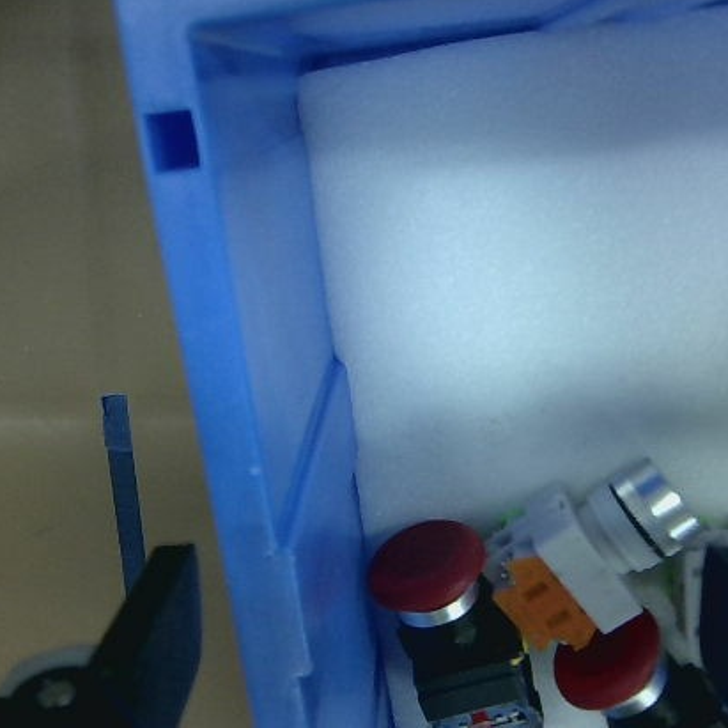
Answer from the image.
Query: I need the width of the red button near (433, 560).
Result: 3.6 centimeters.
